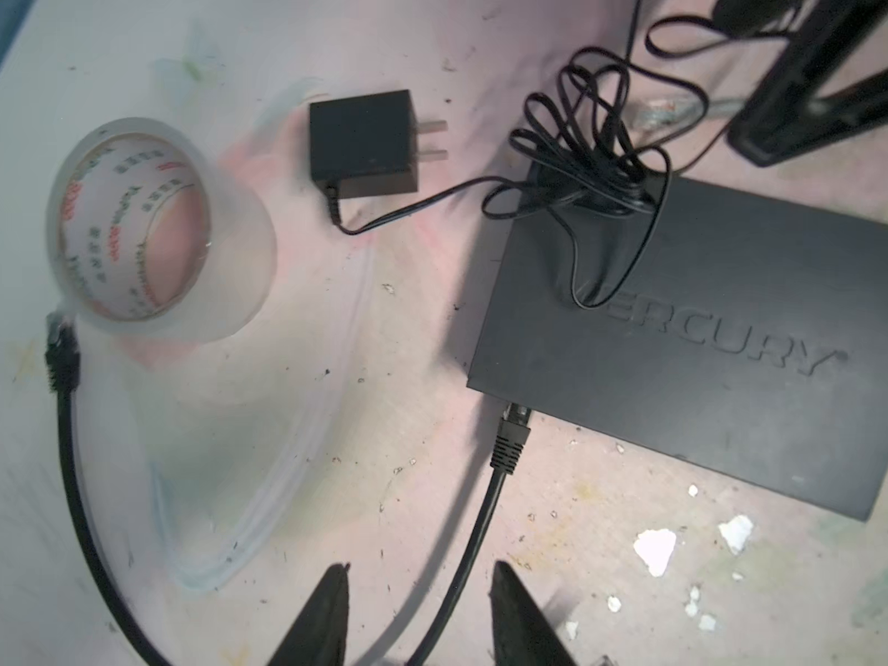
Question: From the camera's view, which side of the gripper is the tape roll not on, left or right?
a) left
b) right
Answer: b

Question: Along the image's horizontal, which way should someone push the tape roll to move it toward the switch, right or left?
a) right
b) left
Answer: a

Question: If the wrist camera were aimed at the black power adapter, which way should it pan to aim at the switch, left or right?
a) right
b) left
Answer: a

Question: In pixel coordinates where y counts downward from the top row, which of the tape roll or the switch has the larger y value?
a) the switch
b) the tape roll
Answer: a

